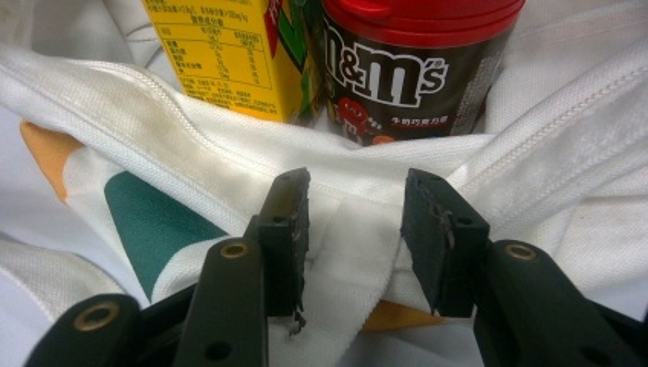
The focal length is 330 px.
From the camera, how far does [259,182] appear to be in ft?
0.374

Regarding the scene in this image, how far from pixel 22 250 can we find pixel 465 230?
0.146 m

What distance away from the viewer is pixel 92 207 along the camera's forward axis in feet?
0.418

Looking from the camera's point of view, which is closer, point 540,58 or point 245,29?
point 245,29

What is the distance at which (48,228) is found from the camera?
5.15 inches

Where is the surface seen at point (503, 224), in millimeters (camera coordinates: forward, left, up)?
(88, -48, -11)

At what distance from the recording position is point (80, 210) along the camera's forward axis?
5.10 inches

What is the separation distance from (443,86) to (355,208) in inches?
1.87

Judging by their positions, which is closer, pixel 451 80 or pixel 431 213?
pixel 431 213

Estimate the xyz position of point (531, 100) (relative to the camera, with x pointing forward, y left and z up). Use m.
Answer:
(0.120, -0.075, 0.030)

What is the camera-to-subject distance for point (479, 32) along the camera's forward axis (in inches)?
3.64

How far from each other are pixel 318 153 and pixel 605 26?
106mm

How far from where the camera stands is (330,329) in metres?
0.080

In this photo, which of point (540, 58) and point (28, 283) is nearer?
point (28, 283)

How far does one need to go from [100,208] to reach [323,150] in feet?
0.289

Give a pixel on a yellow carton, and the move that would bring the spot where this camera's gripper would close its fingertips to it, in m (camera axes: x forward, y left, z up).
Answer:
(222, 52), offset (-0.006, 0.041, 0.048)

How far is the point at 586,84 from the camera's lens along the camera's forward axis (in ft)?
0.299

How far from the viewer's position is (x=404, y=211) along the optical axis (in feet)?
0.307
